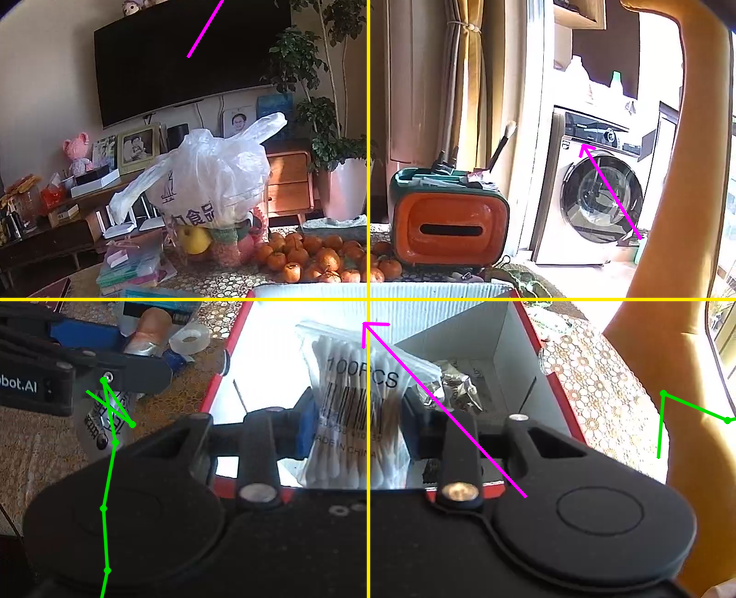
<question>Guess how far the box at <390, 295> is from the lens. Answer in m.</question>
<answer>0.342</answer>
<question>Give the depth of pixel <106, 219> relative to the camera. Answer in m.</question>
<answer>1.595</answer>
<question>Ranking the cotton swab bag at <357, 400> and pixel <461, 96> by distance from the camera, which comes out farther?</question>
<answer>pixel <461, 96></answer>
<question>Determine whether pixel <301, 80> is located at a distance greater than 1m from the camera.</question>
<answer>Yes</answer>
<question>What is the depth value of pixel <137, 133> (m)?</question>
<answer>1.506</answer>
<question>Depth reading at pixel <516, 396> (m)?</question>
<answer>0.307</answer>
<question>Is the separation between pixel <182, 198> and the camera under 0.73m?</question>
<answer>Yes</answer>
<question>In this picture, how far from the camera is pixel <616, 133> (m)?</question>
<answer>1.163</answer>
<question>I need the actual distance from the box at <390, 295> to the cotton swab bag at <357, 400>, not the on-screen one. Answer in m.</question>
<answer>0.220</answer>
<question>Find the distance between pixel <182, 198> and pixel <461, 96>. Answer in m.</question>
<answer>1.178</answer>
